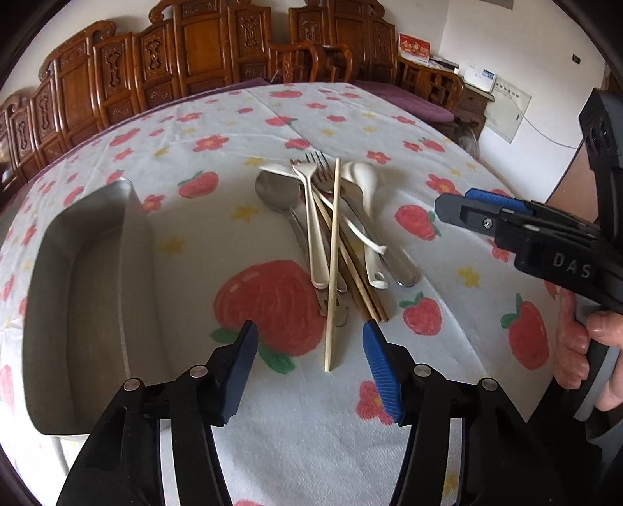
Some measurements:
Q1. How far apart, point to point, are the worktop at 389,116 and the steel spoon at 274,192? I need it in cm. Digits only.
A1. 36.5

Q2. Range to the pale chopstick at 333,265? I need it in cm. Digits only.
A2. 17.2

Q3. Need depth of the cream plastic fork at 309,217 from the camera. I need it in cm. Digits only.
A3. 19.7

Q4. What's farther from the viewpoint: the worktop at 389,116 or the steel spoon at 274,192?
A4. worktop

